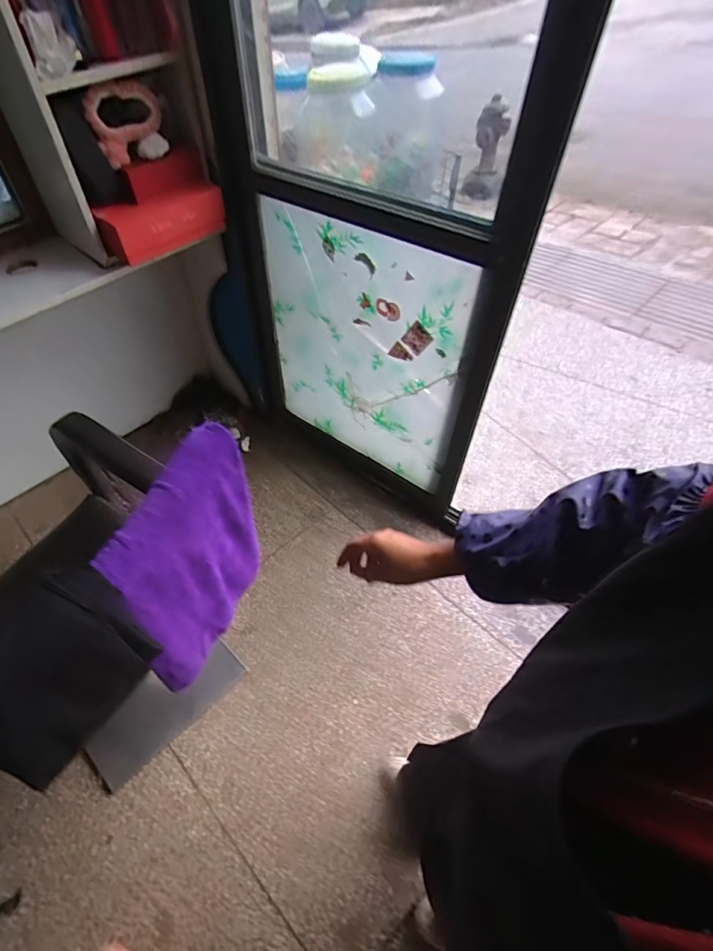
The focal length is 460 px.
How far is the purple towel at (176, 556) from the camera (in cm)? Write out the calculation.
Edge pixels: (209, 421), (174, 692)
Physical span ~ 44.5 cm
Span in the image = sqrt((209 - 174)**2 + (692 - 421)**2) = 273 px
Distance from the camera = focal length * physical span / span in the image = 460 * 44.5 / 273 = 75.0 cm
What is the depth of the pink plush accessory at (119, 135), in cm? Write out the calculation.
Edge pixels: (122, 80), (122, 169)
Physical span ~ 21.7 cm
Span in the image = 169 - 80 = 89 px
Distance from the camera = focal length * physical span / span in the image = 460 * 21.7 / 89 = 112.2 cm
